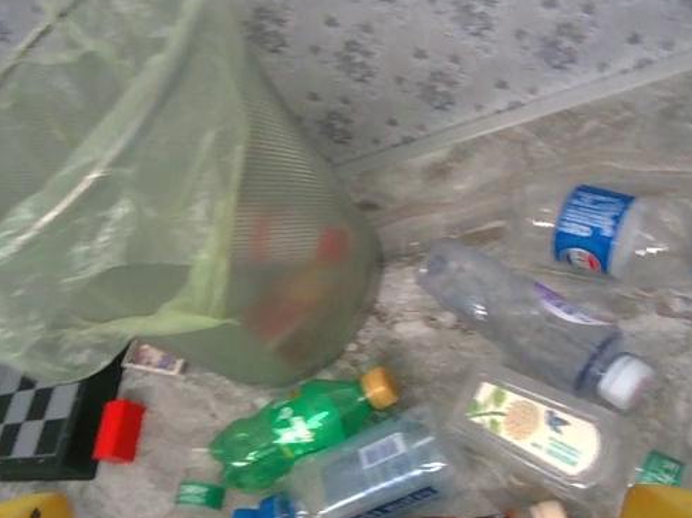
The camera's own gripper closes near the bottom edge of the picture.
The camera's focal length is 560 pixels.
**What's the sideways correction so the jaws line up with the thin crinkled liner bag at <13, 321>, in inches? No need to be exact. Spell it out.**
Left: seven inches.

**Suppose you drive the end effector forward by 5 inches. Would you still come up short of the thin crinkled liner bag at <13, 321>?**
Yes.

